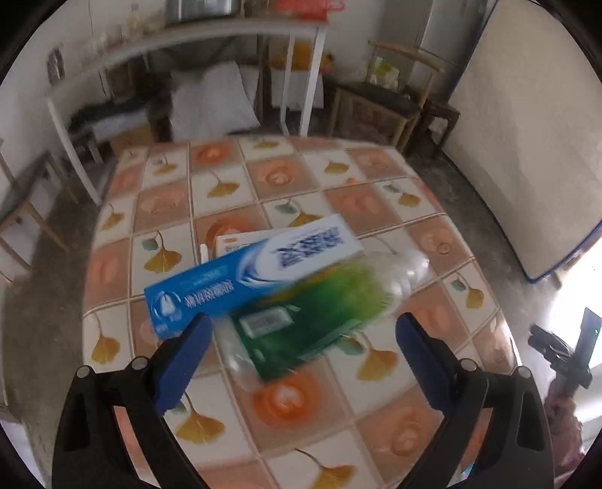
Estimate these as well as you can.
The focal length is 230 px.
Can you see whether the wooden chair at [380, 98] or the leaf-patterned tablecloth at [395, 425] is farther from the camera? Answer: wooden chair
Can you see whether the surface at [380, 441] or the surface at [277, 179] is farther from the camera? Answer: surface at [277, 179]
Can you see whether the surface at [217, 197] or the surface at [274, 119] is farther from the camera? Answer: surface at [274, 119]
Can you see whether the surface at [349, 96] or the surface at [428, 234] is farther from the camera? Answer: surface at [349, 96]
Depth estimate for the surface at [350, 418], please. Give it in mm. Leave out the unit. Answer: 188
